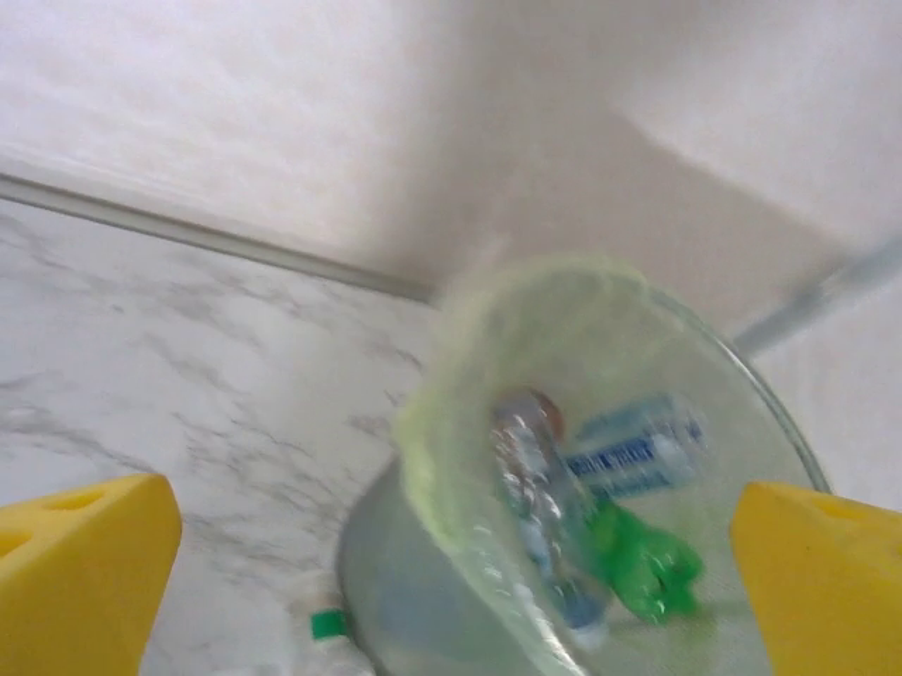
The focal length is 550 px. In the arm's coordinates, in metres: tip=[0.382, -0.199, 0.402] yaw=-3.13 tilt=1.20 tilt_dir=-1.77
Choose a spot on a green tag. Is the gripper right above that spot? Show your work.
Green tag: pixel (327, 623)
Going straight down, the gripper lands at: (190, 675)
Error right in the picture: about 0.079 m
Error up in the picture: about 0.033 m
Picture right, in the arm's axes = (cos(yaw), sin(yaw)) = (cos(-3.13), sin(-3.13)) = (-1.000, -0.012)
Picture up, in the arm's axes = (-sin(yaw), cos(yaw)) = (0.012, -1.000)
Move = error right * picture right + error up * picture up = 0.079 * (-1.000, -0.012) + 0.033 * (0.012, -1.000) = (-0.079, -0.034) m
Target = tip + move = (0.382, -0.199) + (-0.079, -0.034) = (0.303, -0.233) m
Distance to move = sqrt((-0.079)^2 + (-0.034)^2) = 0.086 m
Lined up (within 0.02 m)? 0.086 >= 0.02, so no
